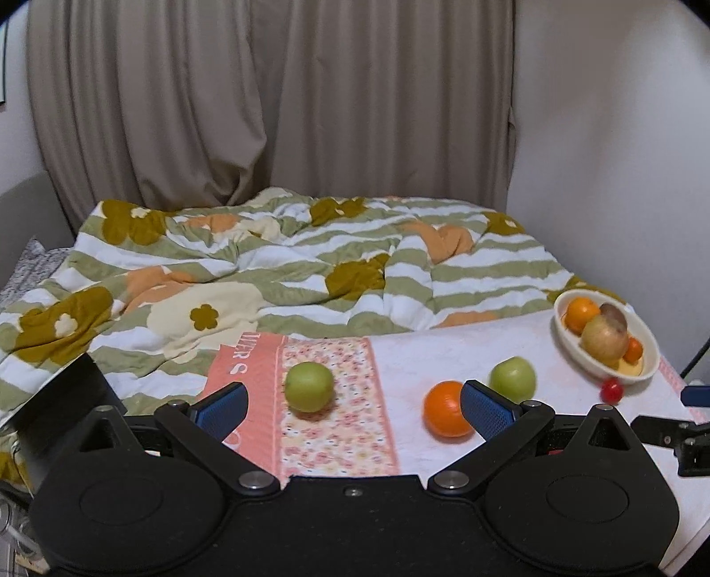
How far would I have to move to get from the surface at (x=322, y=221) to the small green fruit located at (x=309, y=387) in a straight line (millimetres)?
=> 909 millimetres.
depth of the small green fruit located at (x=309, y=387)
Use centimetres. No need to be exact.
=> 31 centimetres.
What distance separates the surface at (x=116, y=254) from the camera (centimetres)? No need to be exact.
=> 81 centimetres.
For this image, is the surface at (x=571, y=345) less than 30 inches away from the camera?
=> Yes.
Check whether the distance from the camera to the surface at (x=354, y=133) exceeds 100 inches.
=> No.
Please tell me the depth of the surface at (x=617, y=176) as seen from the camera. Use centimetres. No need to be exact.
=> 75 centimetres.
